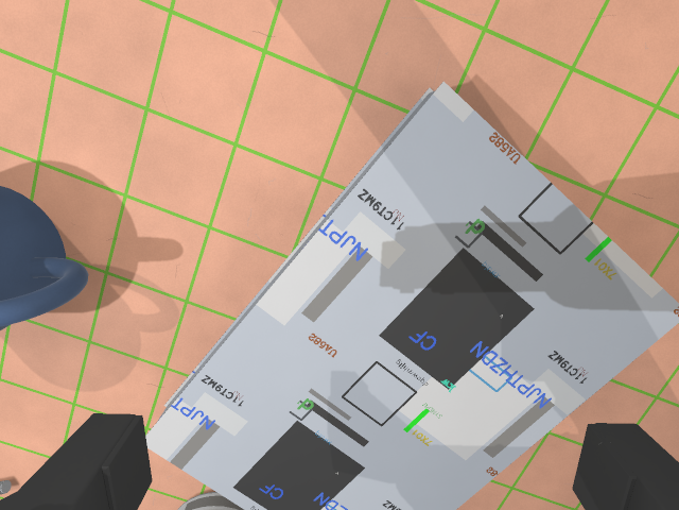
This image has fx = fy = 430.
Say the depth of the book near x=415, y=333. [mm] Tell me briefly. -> Somewhere near 209 mm.
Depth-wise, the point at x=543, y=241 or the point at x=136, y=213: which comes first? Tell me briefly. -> the point at x=543, y=241
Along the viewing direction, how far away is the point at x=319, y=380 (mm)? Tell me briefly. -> Close to 218 mm.
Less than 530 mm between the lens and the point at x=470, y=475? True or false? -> True
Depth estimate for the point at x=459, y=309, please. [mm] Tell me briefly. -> It's 205 mm away.
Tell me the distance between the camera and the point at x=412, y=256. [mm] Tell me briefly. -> 198 mm or so.
